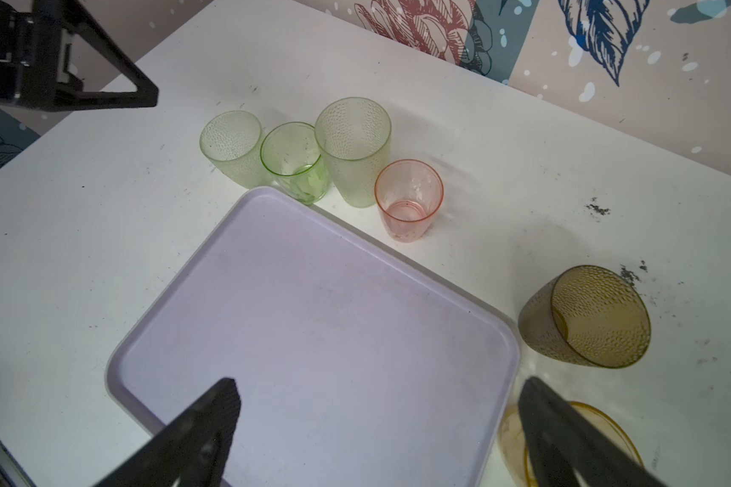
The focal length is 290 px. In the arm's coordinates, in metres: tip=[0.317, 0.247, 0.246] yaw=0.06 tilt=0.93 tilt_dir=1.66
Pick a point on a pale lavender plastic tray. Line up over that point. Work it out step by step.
Pale lavender plastic tray: pixel (370, 365)
Where the gripper would land: (387, 382)
Error right in the image: about -0.018 m
Error up in the image: about 0.015 m
Image right, in the arm's axes = (cos(yaw), sin(yaw)) = (cos(0.06), sin(0.06)) = (0.998, 0.060)
Image up, in the arm's axes = (-sin(yaw), cos(yaw)) = (-0.060, 0.998)
Move = error right * image right + error up * image up = -0.018 * (0.998, 0.060) + 0.015 * (-0.060, 0.998) = (-0.019, 0.014) m
Target = tip + move = (0.317, 0.247) + (-0.019, 0.014) = (0.298, 0.261) m
Length of the move = sqrt((-0.019)^2 + 0.014^2) = 0.024 m
Lined up already (within 0.02 m)? 0.024 >= 0.02, so no
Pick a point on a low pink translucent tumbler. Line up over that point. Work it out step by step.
Low pink translucent tumbler: pixel (407, 183)
Where the gripper would land: (387, 382)
Error right in the image: about 0.029 m
Error up in the image: about 0.204 m
Image right, in the arm's axes = (cos(yaw), sin(yaw)) = (cos(0.06), sin(0.06)) = (0.998, 0.060)
Image up, in the arm's axes = (-sin(yaw), cos(yaw)) = (-0.060, 0.998)
Move = error right * image right + error up * image up = 0.029 * (0.998, 0.060) + 0.204 * (-0.060, 0.998) = (0.017, 0.205) m
Target = tip + move = (0.317, 0.247) + (0.017, 0.205) = (0.334, 0.452) m
Length of the move = sqrt(0.017^2 + 0.205^2) = 0.206 m
Lined up already (within 0.02 m)? 0.206 >= 0.02, so no
